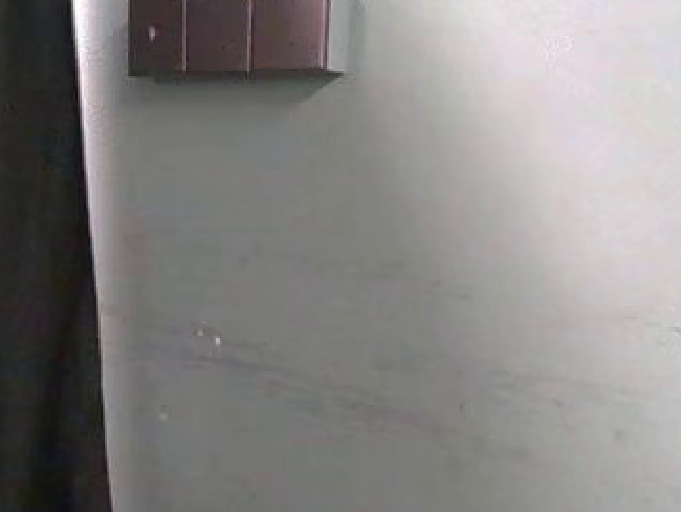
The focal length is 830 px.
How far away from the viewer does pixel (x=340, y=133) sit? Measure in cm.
In this image, the depth of pixel (x=340, y=133) is roughly 82.6 cm.
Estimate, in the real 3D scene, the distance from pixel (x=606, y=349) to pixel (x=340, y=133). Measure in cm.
As the crow flies, pixel (x=606, y=349) to pixel (x=340, y=133) is 32.3 cm.
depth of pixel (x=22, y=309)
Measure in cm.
The camera is separated from pixel (x=22, y=309) by 92.5 cm.
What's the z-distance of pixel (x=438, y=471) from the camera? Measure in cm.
Pixel (x=438, y=471) appears at a camera distance of 79.5 cm.
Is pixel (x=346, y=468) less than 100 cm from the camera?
yep
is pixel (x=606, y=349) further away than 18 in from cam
yep
